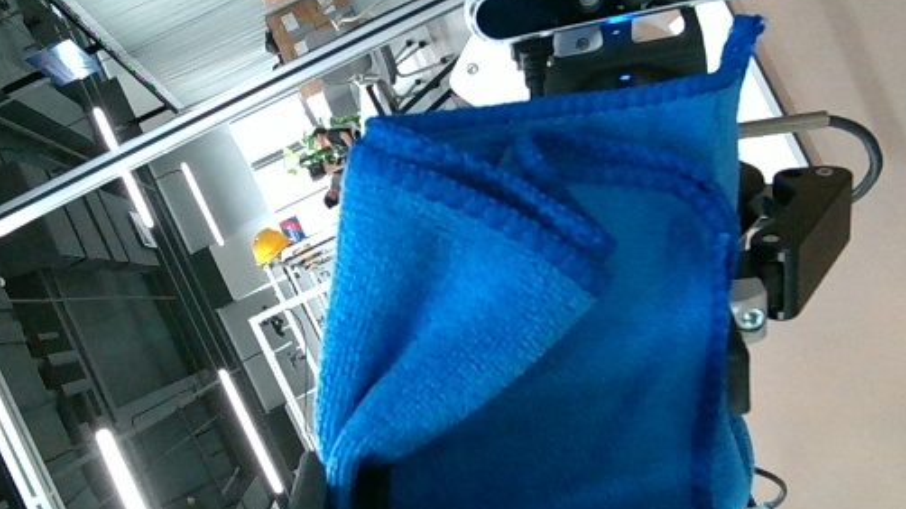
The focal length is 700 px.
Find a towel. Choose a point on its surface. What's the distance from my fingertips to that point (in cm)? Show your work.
Where the fingertips would meet: pixel (346, 490), depth ≈ 16.4 cm
Towel: pixel (526, 345), depth ≈ 14.2 cm
Forward = object depth − fingertip depth = 14.2 − 16.4 = -2.2 cm
Right of the fingertips ≈ 3.8 cm
Down from the fingertips ≈ -3.7 cm
Distance = √(forward² + right² + down²) = √((-2.2)² + 3.8² + (-3.7)²) = 5.7 cm
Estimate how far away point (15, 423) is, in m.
1.235
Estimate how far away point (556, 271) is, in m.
0.140
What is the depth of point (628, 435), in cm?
16.7
